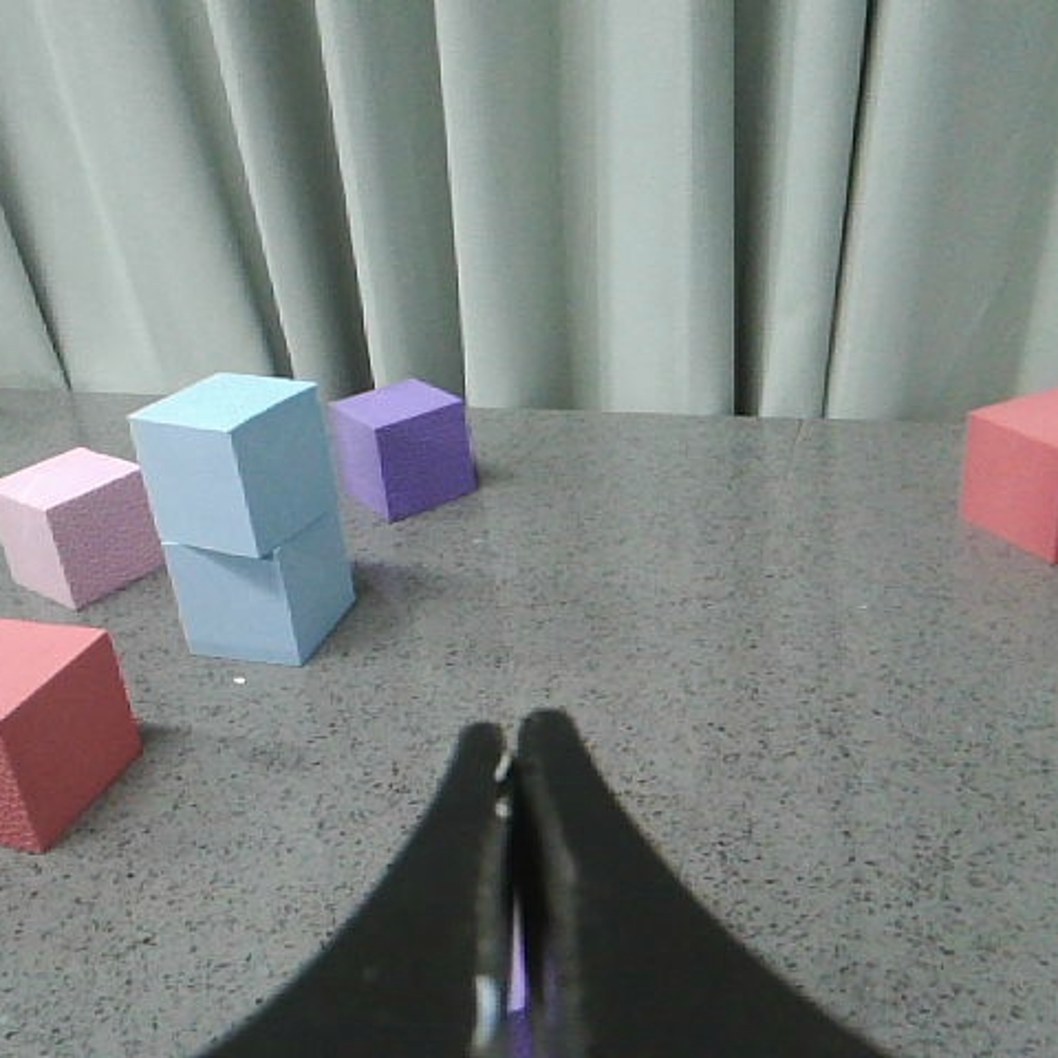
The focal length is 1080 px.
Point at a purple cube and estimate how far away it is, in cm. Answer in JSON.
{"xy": [397, 435], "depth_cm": 61.5}
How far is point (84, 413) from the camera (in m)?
0.853
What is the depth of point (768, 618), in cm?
50.4
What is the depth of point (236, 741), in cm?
45.7
